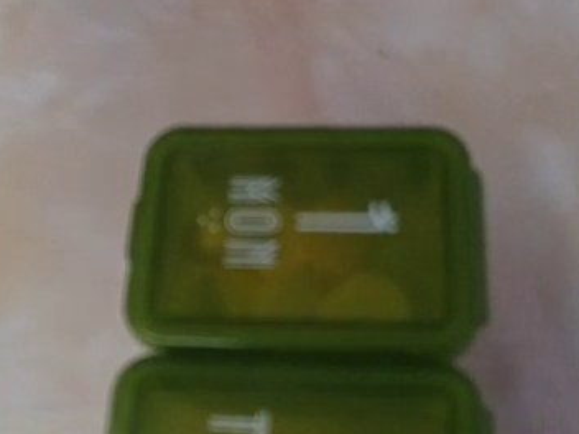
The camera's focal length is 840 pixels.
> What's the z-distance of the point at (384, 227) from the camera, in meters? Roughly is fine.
Approx. 0.09 m.
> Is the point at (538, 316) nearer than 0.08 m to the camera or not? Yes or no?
No.
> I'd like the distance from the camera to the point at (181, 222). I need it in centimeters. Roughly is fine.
Approx. 10 cm.
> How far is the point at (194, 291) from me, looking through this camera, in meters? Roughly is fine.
Approx. 0.09 m.
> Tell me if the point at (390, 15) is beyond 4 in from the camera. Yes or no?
Yes.
